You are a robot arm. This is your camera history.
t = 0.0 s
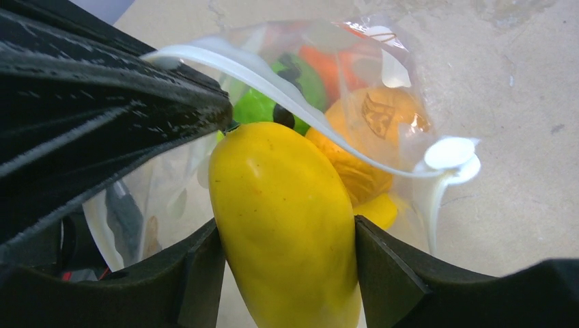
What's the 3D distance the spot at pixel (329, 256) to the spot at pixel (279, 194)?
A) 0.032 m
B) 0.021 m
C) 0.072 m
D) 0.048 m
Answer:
A
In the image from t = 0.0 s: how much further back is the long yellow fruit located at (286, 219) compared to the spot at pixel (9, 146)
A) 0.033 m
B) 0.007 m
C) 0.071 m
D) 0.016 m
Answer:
A
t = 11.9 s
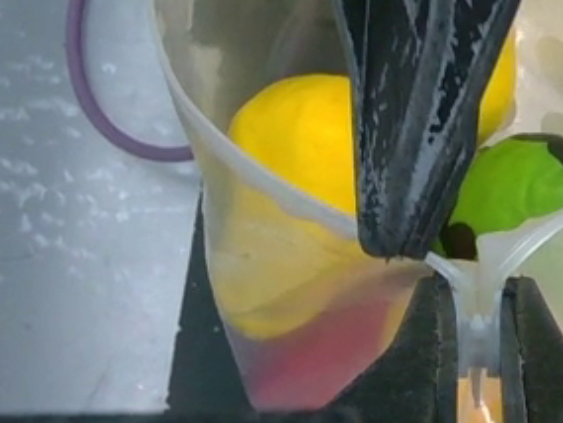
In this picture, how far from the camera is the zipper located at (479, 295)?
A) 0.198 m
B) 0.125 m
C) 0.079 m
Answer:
B
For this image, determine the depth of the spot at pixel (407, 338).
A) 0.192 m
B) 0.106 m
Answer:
B
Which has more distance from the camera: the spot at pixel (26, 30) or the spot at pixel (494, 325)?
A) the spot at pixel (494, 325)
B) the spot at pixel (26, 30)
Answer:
B
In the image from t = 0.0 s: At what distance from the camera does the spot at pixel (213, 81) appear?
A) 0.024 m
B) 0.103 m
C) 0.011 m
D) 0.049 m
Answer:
B
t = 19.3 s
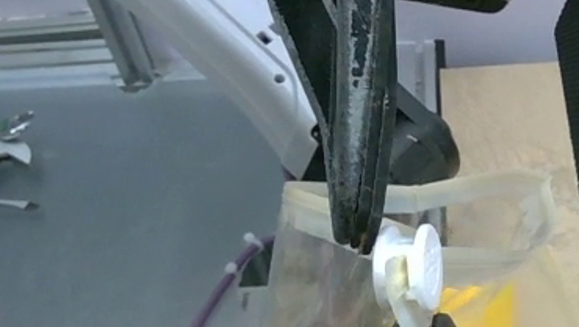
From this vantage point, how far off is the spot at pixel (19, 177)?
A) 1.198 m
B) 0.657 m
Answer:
B
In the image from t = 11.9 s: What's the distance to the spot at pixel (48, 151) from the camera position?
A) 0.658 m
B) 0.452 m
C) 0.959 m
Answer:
B
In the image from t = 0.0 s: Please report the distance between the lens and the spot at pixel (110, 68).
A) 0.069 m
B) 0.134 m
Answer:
A
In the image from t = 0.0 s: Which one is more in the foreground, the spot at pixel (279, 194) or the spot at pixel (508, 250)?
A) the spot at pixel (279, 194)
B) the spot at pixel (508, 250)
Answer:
A
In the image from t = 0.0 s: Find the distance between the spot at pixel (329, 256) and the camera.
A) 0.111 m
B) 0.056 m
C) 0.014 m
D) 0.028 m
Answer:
A
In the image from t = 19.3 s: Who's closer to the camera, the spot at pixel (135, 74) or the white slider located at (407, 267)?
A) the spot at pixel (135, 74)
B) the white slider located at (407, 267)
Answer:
B
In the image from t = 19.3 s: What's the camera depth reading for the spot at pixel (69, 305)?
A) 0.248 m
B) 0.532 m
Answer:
B
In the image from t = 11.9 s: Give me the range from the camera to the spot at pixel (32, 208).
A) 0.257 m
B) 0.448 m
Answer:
B
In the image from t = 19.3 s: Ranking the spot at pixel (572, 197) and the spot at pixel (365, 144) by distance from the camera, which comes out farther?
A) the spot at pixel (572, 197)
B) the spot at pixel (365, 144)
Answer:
A
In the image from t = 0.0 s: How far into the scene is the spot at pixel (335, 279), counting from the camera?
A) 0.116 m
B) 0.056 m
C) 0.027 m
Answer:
A
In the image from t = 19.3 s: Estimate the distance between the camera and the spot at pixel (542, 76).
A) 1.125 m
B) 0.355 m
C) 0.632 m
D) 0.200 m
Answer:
C
